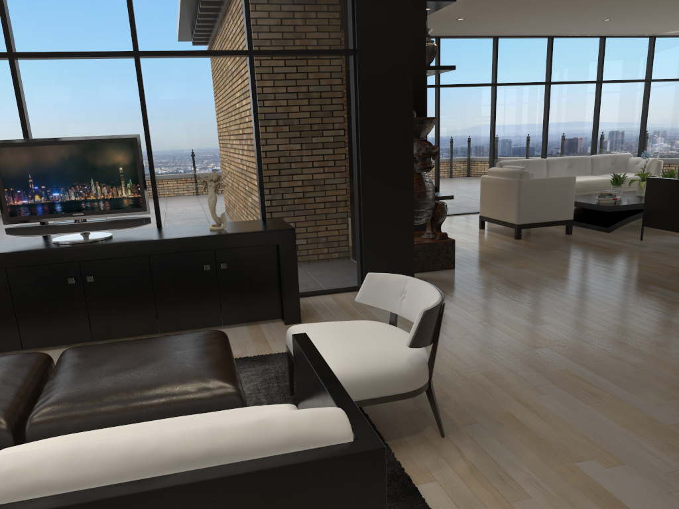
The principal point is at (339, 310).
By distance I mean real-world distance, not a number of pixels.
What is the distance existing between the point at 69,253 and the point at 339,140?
236cm

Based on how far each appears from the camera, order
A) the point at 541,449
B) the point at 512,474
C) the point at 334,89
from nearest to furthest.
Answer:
1. the point at 512,474
2. the point at 541,449
3. the point at 334,89

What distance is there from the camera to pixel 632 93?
10097 millimetres

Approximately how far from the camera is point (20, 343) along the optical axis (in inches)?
161

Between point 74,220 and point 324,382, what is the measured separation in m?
3.33

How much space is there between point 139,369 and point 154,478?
53.8 inches

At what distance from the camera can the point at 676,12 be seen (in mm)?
7775

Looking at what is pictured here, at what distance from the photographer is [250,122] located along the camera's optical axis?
4.78 m

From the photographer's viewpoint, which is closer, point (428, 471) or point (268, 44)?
point (428, 471)

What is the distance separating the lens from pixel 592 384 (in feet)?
10.7

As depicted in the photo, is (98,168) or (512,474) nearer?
(512,474)

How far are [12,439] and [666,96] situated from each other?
37.7ft

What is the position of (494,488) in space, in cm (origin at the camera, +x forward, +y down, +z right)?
(235, 72, 63)

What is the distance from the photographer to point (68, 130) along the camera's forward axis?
14.6 feet

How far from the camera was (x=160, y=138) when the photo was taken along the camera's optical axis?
463 cm

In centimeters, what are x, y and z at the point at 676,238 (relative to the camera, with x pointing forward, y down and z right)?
(709, -88, 408)

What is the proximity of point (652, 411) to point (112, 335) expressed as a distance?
3494 millimetres

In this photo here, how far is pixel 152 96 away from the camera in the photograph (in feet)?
14.9

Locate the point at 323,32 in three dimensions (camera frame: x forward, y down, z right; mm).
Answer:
(4745, -2253, -126)

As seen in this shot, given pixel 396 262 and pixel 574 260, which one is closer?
pixel 396 262

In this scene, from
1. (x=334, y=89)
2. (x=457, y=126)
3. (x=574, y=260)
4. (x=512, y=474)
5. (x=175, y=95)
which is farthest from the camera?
(x=457, y=126)

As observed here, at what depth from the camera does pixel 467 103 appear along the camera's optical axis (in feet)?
30.7

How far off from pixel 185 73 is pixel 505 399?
3.44m
